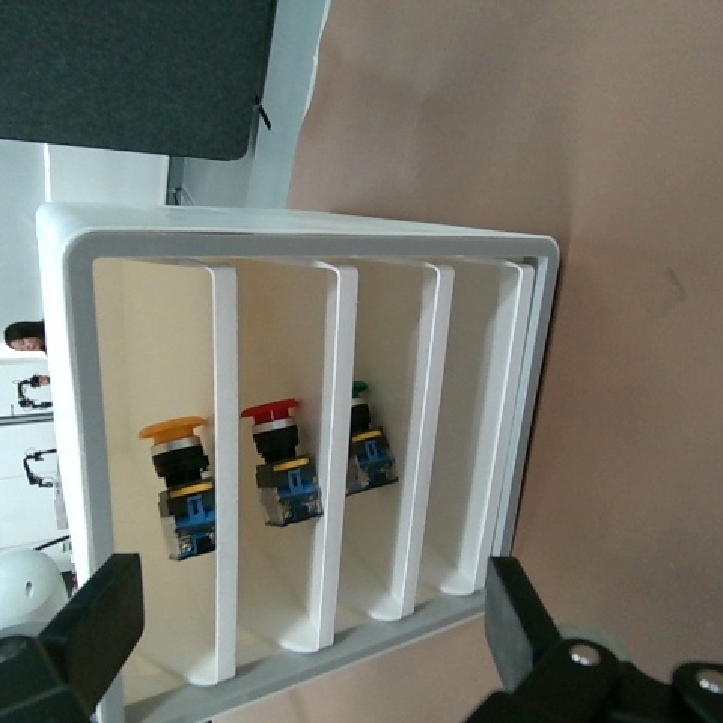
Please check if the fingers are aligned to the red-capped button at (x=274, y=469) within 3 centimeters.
no
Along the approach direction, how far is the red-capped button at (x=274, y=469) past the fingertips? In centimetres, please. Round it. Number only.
20
